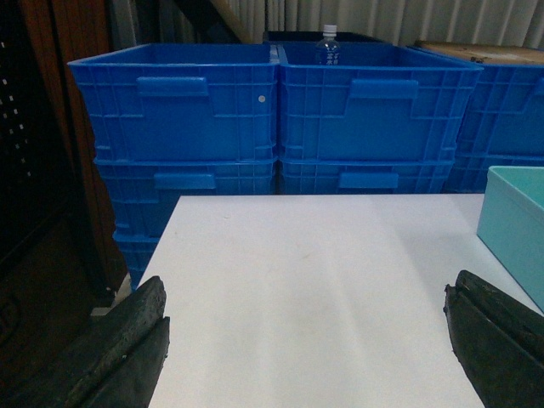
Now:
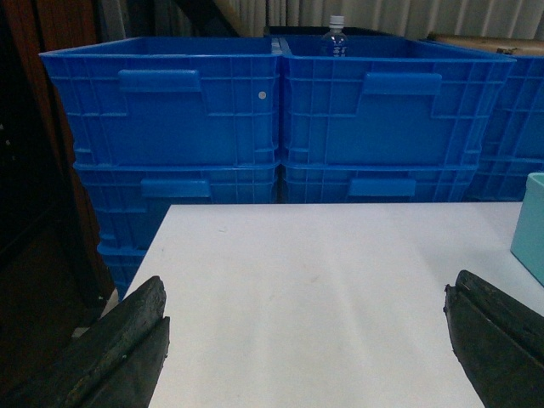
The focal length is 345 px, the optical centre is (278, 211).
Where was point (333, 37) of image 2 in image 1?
[327, 45]
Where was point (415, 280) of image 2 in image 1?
[392, 257]
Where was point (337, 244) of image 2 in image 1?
[326, 229]
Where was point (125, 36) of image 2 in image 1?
[136, 41]
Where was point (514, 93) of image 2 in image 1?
[485, 97]
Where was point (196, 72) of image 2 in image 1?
[204, 79]
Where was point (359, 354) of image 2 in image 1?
[342, 314]
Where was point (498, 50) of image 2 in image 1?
[472, 58]
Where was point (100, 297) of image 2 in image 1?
[108, 288]
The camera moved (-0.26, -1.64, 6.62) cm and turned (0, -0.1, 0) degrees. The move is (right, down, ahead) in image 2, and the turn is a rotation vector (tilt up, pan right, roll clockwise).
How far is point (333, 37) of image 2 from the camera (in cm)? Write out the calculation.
Same point in image 1: (327, 45)
Lens distortion: small
Without the rotation = (327, 45) rotated by (0, 0.1, 0) degrees = (328, 45)
Parallax in y = 45 - 37 = 8 px, too small to triangulate
Depth by eye ≈ 73.1 cm
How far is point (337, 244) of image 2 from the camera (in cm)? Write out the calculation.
Same point in image 1: (326, 229)
Lens distortion: small
Without the rotation = (326, 229) rotated by (0, 0.1, 0) degrees = (327, 229)
Parallax in y = 229 - 244 = -15 px
Pixels from centre = 229 - 211 = 18 px
Depth = (focal length * move down - pixels from centre * move ahead) / parallax = (345 * (-1.64) - 18 * 6.62) / (-15) = (-565.8 - 119.16) / (-15) = -684.96 / (-15) = 45.7 cm
